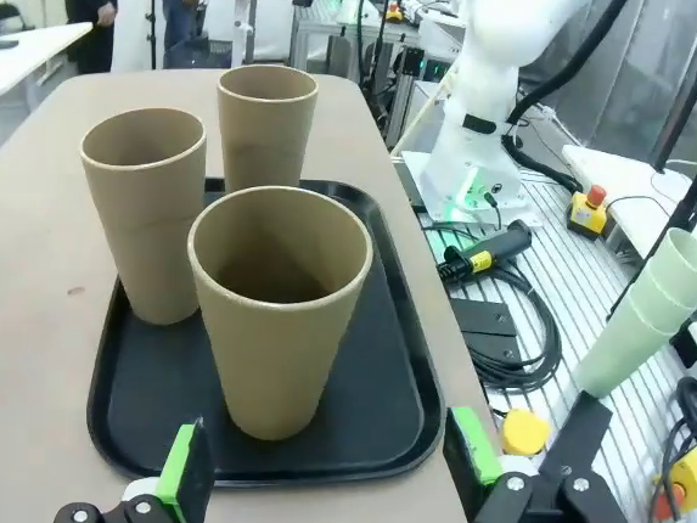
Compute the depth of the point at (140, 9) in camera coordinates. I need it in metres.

2.36 m

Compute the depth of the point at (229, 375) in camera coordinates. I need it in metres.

0.23 m

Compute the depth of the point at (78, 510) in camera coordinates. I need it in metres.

0.08 m

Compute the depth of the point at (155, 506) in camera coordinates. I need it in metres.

0.08 m

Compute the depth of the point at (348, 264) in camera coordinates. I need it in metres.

0.23 m

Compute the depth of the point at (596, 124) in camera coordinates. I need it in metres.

2.97 m

